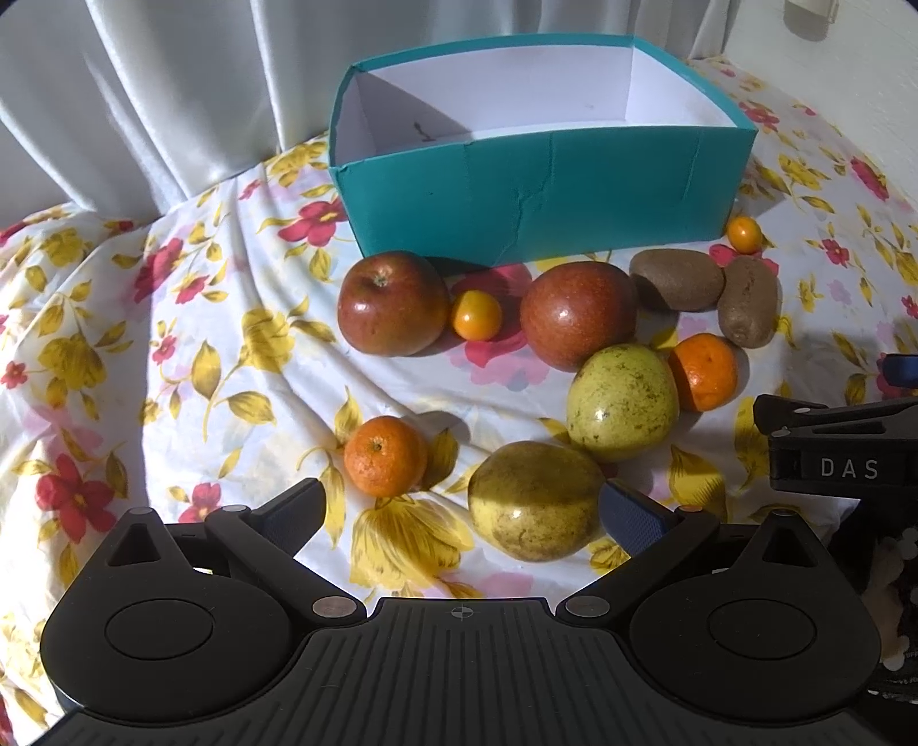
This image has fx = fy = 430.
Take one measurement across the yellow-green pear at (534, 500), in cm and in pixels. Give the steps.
Physical span ≈ 5.3 cm
Edge pixels: (528, 561), (540, 441)
Span in the image = √((540 − 528)² + (561 − 441)²) = 121 px
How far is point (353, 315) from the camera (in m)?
0.232
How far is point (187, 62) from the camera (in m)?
0.276
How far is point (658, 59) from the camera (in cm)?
27.9
